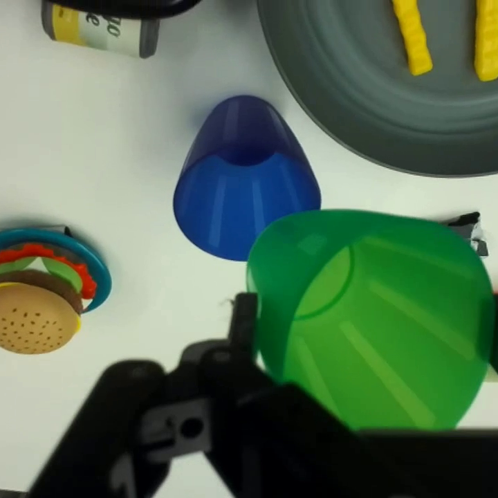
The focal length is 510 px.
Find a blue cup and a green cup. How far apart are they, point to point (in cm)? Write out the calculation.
Blue cup: at (245, 185), depth ≈ 26.6 cm
Green cup: at (399, 371), depth ≈ 18.5 cm
Difference across the image ≈ 9.9 cm
Depth difference = 26.6 − 18.5 = 8.1 cm
Total distance = √(difference across the image² + depth difference²) = √(9.9² + 8.1²) = 12.8 cm
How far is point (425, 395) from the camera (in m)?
0.18
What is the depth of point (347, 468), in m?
0.08
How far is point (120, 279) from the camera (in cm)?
41.7
